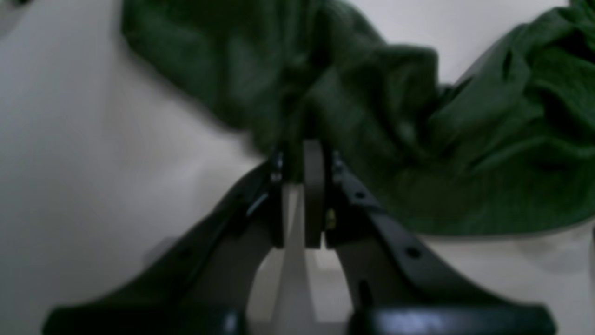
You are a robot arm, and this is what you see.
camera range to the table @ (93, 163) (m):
0.148
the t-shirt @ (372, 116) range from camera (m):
0.139
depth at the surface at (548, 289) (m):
0.140
